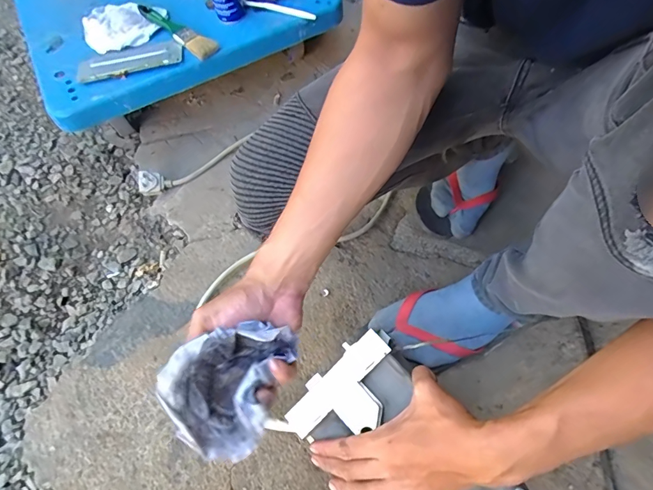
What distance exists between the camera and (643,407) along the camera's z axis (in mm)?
302

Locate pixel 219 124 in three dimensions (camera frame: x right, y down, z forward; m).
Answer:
(-0.233, -0.261, 0.859)

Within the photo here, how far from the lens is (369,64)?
1.127 feet

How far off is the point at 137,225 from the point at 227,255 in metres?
0.20

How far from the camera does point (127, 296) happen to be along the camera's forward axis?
2.179ft

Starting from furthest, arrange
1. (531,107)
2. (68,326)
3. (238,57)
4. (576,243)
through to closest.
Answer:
(238,57), (68,326), (531,107), (576,243)

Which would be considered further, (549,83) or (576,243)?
(549,83)

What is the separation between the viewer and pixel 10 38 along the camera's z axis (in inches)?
41.41

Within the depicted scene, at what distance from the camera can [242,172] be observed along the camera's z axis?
1.486 feet

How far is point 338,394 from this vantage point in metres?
0.44

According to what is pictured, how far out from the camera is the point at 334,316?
0.62 m

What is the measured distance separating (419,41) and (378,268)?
1.304ft

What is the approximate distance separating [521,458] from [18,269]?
814 mm

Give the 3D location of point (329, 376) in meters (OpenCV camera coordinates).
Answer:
(0.003, 0.155, 0.451)

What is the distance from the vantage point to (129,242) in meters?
0.73

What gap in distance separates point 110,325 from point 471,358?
22.54 inches

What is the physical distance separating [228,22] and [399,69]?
531mm

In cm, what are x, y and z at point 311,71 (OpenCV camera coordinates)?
(-3.6, -41.7, 95.0)

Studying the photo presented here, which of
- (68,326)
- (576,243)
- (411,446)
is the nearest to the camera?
(576,243)

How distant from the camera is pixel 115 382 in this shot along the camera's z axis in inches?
22.35

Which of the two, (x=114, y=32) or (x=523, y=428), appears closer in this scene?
(x=523, y=428)

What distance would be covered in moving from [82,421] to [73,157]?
555mm
